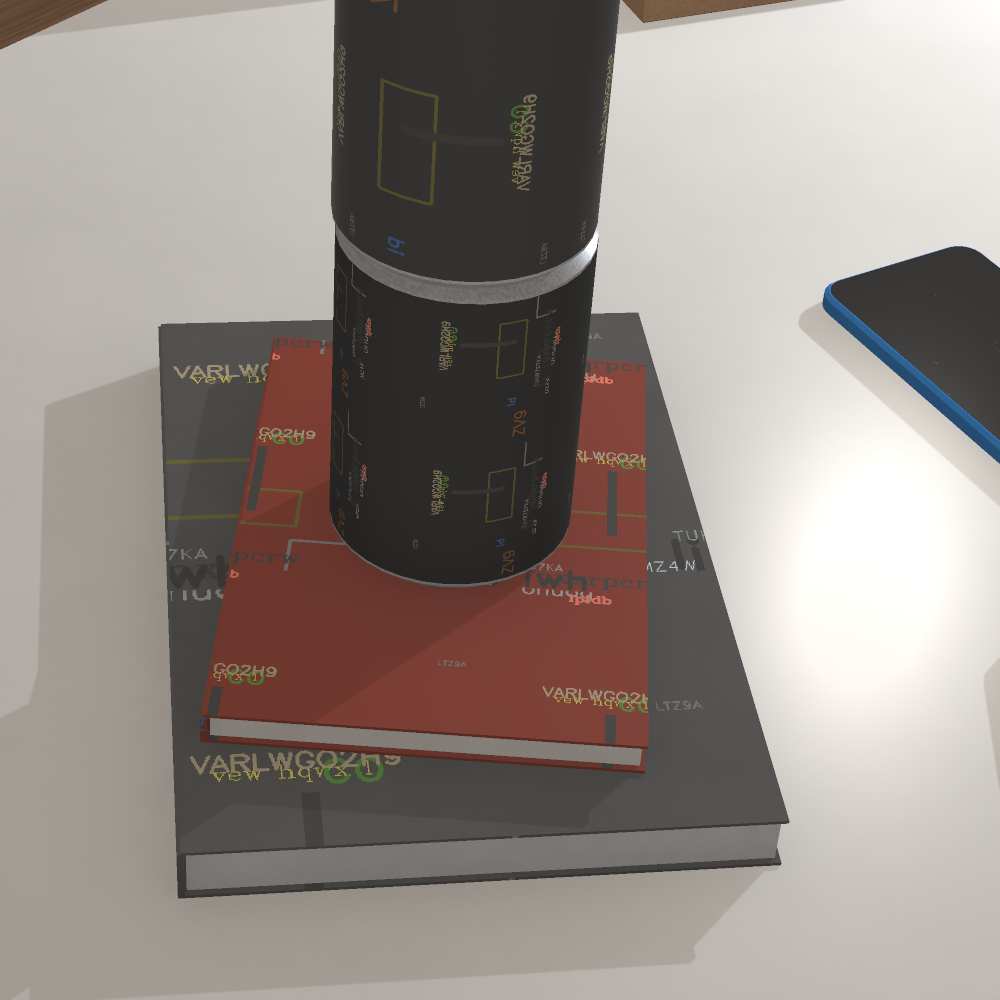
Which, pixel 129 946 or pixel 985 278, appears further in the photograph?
pixel 985 278

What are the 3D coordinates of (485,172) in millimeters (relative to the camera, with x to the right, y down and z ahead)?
(-4, -84, 629)

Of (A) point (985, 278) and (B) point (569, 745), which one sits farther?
(A) point (985, 278)

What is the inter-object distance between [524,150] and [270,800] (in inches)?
7.50

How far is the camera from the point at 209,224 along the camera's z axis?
926mm

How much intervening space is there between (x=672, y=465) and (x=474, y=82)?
0.218m

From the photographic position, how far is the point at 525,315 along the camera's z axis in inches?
26.23

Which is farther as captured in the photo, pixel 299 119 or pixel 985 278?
pixel 299 119

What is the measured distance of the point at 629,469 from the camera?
0.778 metres

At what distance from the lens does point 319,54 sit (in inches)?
40.63

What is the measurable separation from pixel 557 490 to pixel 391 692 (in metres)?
0.080

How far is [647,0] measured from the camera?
3.489 ft

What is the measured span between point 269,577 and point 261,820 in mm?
89

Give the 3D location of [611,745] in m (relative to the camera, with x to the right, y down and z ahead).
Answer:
(0.031, 0.068, 0.682)

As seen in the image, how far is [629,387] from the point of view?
2.665ft

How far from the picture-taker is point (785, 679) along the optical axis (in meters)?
0.748

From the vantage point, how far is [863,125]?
39.89 inches

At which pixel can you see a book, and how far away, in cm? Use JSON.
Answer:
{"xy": [426, 647], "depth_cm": 70.8}
